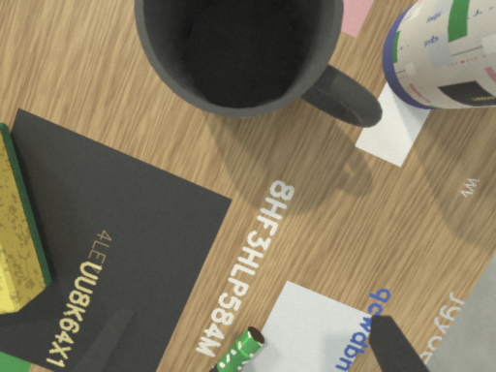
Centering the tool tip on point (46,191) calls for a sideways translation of 0.129m left.
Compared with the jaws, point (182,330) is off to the left.
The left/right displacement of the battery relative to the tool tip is 0.008m left.
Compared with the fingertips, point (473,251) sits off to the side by 0.140m right.
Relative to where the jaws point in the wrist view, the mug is 0.094m up.
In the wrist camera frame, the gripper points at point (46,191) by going up.
